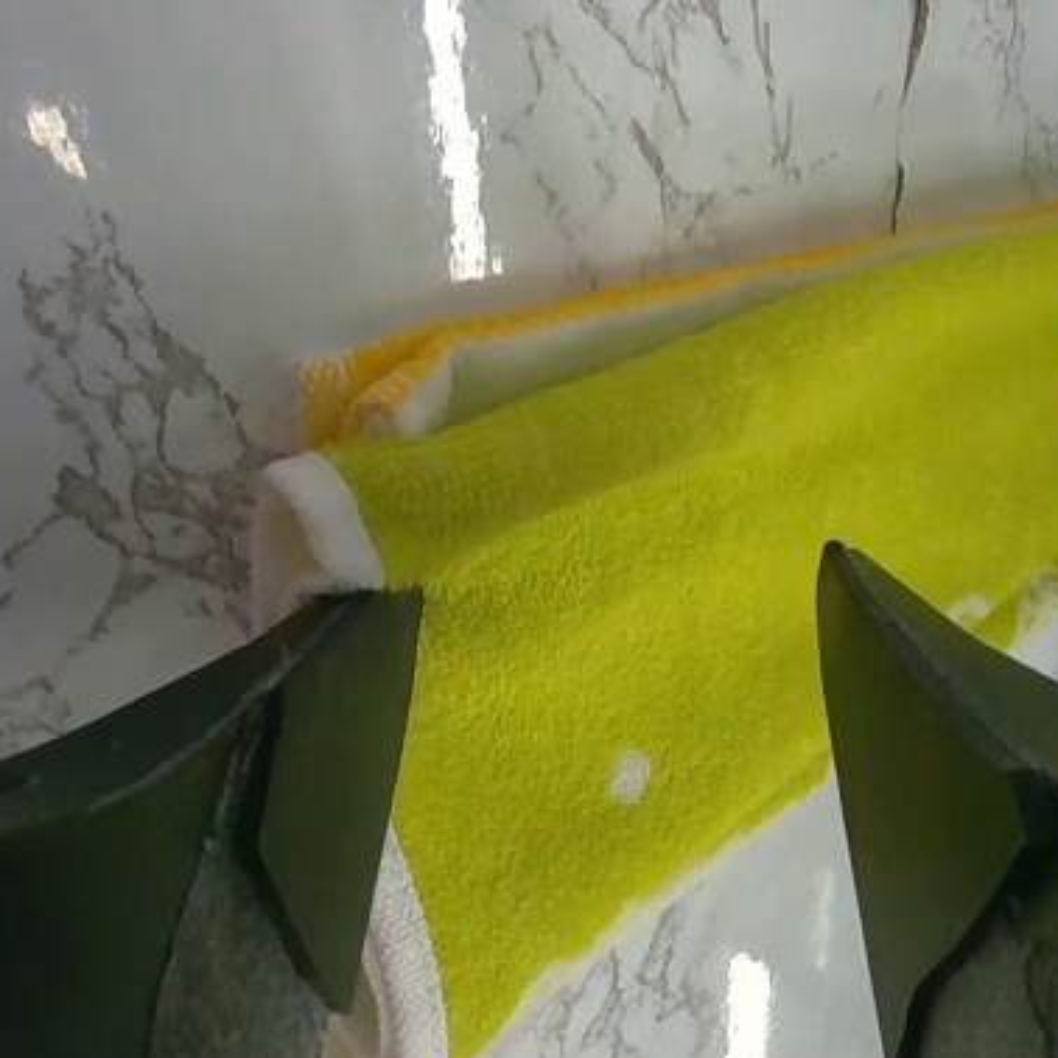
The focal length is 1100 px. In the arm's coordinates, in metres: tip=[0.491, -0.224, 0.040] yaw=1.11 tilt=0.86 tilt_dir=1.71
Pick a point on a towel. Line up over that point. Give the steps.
Towel: pixel (608, 535)
Going straight down, the gripper lands at: (554, 537)
Error right in the picture ≈ 0.013 m
Error up in the picture ≈ -0.006 m
Picture right, in the arm's axes = (cos(yaw), sin(yaw)) = (cos(1.11), sin(1.11)) = (0.445, 0.896)
Picture up, in the arm's axes = (-sin(yaw), cos(yaw)) = (-0.896, 0.445)
Move = error right × picture right + error up × picture up = 0.013 × (0.445, 0.896) + (-0.006) × (-0.896, 0.445) = (0.011, 0.009) m
Goal = tip + move = (0.491, -0.224) + (0.011, 0.009) = (0.502, -0.215) m
Length of the move = √(0.011² + 0.009²) = 0.014 m
Lined up before moving (within 0.02 m)? 0.014 < 0.02, so yes
